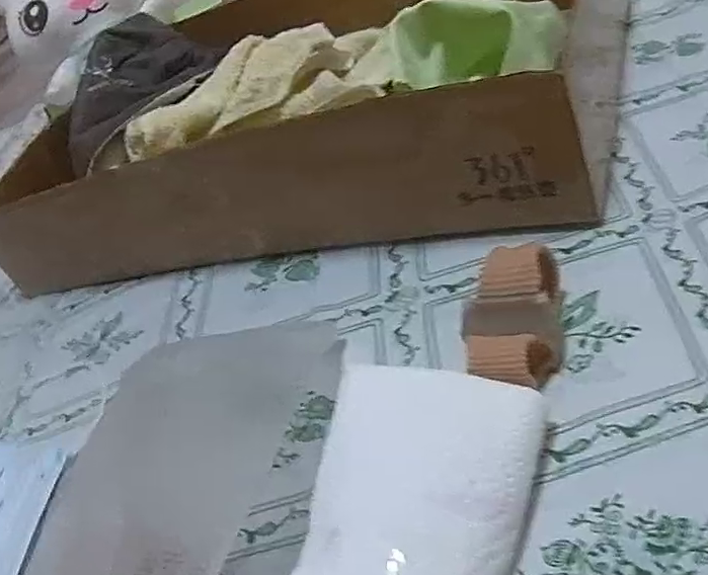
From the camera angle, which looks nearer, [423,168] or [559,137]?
[559,137]

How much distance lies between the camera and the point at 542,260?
24.0cm

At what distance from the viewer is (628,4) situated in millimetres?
390

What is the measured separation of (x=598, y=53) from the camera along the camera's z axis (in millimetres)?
295

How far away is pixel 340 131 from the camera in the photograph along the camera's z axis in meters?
0.279

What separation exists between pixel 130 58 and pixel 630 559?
1.350ft

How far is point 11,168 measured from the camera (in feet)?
1.409

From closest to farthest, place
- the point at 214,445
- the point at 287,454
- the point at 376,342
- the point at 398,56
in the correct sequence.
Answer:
1. the point at 214,445
2. the point at 287,454
3. the point at 376,342
4. the point at 398,56

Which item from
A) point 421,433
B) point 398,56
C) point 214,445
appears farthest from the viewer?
point 398,56

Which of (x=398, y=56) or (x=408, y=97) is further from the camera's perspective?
(x=398, y=56)

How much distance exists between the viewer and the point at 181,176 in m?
0.319

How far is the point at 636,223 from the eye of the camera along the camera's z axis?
0.875 feet

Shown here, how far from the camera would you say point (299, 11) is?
0.481m

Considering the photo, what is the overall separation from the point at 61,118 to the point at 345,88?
0.669 feet

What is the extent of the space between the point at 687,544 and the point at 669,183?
15.5 centimetres

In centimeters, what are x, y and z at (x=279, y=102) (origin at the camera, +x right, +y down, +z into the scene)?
(-4.2, -10.0, 40.0)

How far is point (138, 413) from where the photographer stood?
0.253 metres

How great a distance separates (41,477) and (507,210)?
0.221 m

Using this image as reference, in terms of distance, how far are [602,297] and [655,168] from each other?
0.243ft

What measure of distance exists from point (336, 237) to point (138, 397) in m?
0.107

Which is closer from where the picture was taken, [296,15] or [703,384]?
[703,384]

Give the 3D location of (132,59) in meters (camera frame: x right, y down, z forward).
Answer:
(-0.141, -0.147, 0.452)

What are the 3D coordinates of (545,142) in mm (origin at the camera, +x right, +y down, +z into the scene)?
(65, -52, 255)
